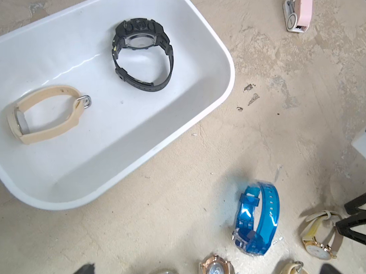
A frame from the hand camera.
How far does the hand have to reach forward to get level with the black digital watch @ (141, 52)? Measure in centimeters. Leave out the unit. 25.9
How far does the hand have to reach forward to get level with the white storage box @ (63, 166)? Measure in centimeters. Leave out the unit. 14.6
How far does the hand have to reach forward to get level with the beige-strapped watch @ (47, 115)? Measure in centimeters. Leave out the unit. 17.8
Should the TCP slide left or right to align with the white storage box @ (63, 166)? left
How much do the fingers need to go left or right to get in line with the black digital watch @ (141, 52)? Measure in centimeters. left: 8.9
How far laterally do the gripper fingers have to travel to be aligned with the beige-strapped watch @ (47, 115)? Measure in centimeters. left: 18.0
